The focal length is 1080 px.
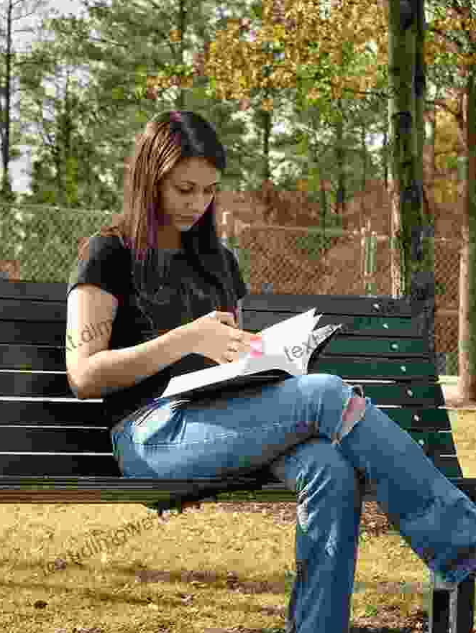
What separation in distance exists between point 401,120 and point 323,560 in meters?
3.55

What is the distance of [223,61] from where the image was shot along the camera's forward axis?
377 inches

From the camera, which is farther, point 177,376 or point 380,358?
point 380,358

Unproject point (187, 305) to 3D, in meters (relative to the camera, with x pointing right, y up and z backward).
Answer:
(-0.14, 0.03, -3.08)

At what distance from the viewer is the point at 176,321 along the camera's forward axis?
302 centimetres

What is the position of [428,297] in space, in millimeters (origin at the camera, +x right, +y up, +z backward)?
(954, 94, -5437)

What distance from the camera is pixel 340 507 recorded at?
248cm

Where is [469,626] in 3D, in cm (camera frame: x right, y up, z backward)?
(62, -83, -291)

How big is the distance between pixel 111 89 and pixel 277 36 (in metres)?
16.1

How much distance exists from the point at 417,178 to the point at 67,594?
2855mm

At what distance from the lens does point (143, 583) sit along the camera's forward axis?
13.0ft

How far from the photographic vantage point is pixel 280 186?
2680 centimetres

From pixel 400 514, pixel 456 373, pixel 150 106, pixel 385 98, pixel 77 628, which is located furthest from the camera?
pixel 150 106

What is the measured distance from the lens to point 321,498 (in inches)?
98.2

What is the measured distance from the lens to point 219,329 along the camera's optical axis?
275cm

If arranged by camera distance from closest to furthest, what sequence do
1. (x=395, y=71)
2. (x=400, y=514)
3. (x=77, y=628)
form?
(x=400, y=514)
(x=77, y=628)
(x=395, y=71)

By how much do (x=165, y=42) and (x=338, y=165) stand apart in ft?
18.4

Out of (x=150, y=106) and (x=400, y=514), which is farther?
(x=150, y=106)

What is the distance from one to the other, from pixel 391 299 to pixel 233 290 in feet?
2.94

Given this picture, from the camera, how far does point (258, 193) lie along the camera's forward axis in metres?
26.4

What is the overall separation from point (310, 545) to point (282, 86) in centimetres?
746

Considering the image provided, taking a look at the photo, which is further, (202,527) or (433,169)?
(433,169)

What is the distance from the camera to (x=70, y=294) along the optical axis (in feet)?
9.56
